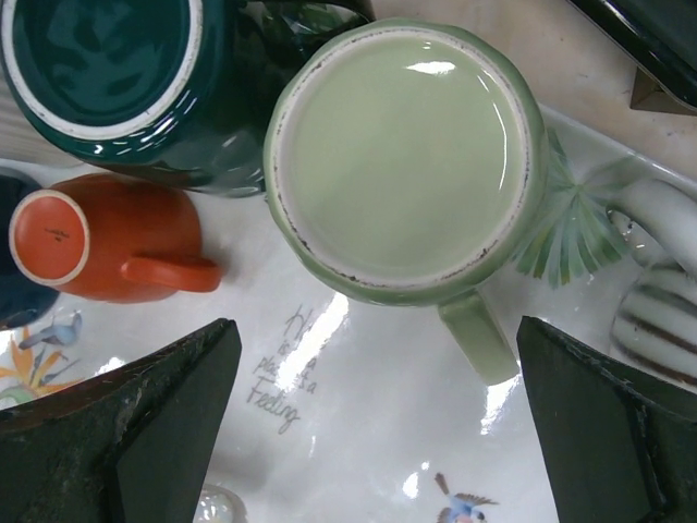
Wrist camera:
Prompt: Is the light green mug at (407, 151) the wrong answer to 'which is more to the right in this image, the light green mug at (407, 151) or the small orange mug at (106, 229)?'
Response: No.

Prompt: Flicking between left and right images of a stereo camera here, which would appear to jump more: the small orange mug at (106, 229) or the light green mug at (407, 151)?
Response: The light green mug.

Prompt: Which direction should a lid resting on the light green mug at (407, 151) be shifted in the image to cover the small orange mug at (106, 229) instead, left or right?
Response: Left.

